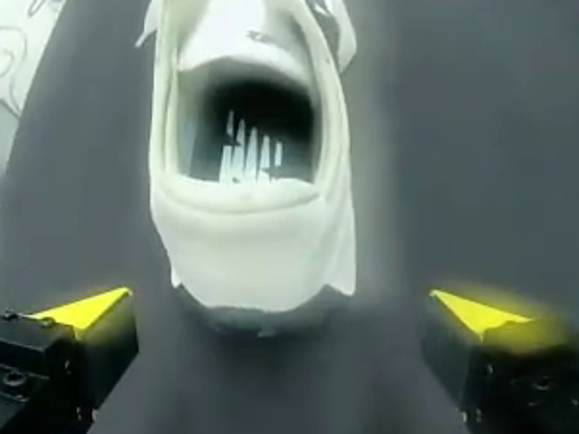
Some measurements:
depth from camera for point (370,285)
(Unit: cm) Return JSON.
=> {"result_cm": 20.3}
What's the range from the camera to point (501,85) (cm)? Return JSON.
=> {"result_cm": 23.7}
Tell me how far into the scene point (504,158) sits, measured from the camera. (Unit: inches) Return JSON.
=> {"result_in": 8.7}
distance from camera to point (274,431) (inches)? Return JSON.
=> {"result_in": 7.2}
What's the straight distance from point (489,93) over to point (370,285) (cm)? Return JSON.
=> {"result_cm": 14.9}
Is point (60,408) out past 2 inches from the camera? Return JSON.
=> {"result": true}
